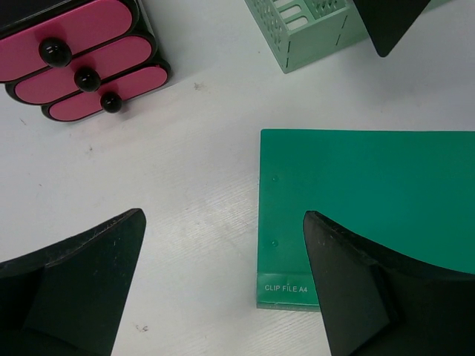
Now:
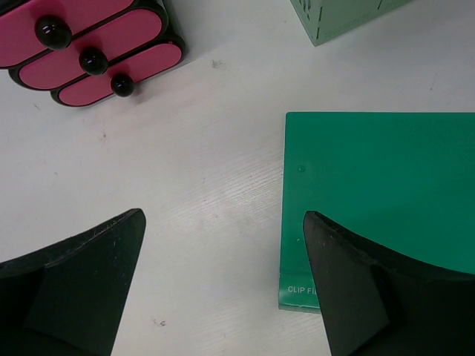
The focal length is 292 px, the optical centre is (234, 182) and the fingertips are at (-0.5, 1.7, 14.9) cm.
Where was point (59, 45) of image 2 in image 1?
[60, 63]
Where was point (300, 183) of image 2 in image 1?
[275, 191]
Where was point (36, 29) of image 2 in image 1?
[40, 49]
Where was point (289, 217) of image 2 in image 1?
[265, 222]
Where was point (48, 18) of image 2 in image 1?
[51, 40]
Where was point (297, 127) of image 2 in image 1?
[271, 142]
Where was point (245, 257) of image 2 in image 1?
[225, 260]
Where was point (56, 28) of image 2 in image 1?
[58, 49]
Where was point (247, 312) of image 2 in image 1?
[227, 312]
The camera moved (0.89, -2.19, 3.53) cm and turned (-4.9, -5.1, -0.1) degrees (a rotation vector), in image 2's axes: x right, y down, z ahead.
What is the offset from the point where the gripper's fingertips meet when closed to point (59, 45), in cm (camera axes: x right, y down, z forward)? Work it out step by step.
In image 1: (60, 63)
Lens distortion: small
Without the rotation = (60, 63) rotated by (4.9, 5.1, 0.1) degrees = (88, 39)
Disparity in x = 88 - 59 = 29 px
Pixels from centre = 88 - 234 = -146 px
Depth = (focal length * move right - pixels from centre * move ahead) / disparity = (292 * 0.89 - (-146) * 3.53) / 29 = (259.88 - (-515.38)) / 29 = 775.26 / 29 = 26.7 cm
Right of the camera ≈ -16.3 cm
Down from the camera ≈ -12.8 cm
Offset = (right, down, depth) - fingertips = (-16.3, -12.8, 26.7) - (-0.5, 1.7, 14.9) = (-15.8, -14.5, 11.8) cm
Would the fingertips close on that exact spot? no
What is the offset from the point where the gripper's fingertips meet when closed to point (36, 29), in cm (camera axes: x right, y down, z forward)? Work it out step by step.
In image 1: (40, 49)
Lens distortion: small
Without the rotation = (40, 49) rotated by (4.9, 5.1, 0.1) degrees = (68, 25)
Disparity in x = 68 - 36 = 32 px
Pixels from centre = 68 - 234 = -166 px
Depth = (focal length * move right - pixels from centre * move ahead) / disparity = (292 * 0.89 - (-166) * 3.53) / 32 = (259.88 - (-585.98)) / 32 = 845.86 / 32 = 26.4 cm
Right of the camera ≈ -18.2 cm
Down from the camera ≈ -14.1 cm
Offset = (right, down, depth) - fingertips = (-18.2, -14.1, 26.4) - (-0.5, 1.7, 14.9) = (-17.7, -15.8, 11.5) cm
Would the fingertips close on that exact spot? no
